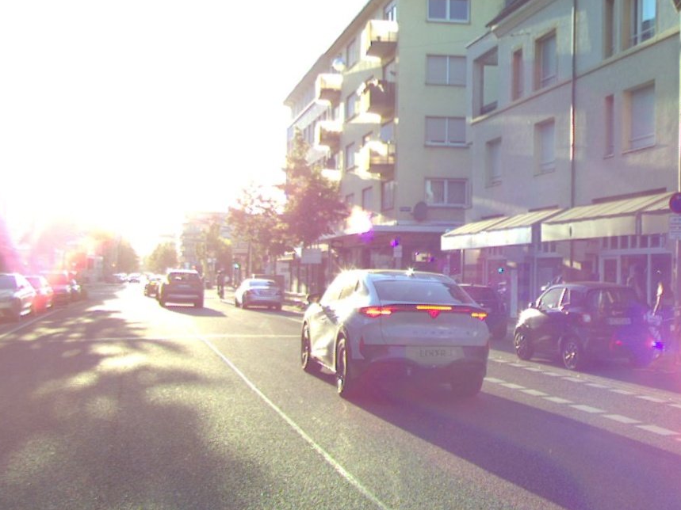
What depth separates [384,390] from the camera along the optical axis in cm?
874

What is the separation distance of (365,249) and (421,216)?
22.0ft

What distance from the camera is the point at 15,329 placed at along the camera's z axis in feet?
80.5

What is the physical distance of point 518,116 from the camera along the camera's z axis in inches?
1041

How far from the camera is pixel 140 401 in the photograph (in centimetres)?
995

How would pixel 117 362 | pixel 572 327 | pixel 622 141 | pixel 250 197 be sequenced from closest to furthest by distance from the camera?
pixel 572 327 → pixel 117 362 → pixel 622 141 → pixel 250 197

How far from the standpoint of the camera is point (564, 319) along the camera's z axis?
13791 millimetres

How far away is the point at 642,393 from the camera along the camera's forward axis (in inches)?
446

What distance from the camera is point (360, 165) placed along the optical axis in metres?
46.7

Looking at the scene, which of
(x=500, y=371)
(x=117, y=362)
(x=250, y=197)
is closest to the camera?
(x=500, y=371)

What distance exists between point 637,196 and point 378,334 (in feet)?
44.1

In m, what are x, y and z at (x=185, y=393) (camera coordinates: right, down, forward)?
(-1.93, 1.74, 10.58)

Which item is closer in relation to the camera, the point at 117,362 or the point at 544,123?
the point at 117,362

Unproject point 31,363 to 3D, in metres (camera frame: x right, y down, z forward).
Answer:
(-5.28, 1.85, 14.79)

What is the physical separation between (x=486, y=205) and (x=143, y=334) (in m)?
13.4

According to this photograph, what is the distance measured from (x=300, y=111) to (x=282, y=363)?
2108 inches

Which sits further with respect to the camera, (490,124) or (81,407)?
(490,124)

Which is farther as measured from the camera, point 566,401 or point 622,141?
point 622,141

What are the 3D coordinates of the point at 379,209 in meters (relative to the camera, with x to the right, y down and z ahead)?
(2.23, -2.37, 42.81)

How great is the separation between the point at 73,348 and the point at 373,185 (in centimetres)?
2753

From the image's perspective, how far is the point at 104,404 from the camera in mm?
9931

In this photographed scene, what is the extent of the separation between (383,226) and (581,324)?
28687 millimetres

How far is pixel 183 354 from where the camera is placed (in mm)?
15975
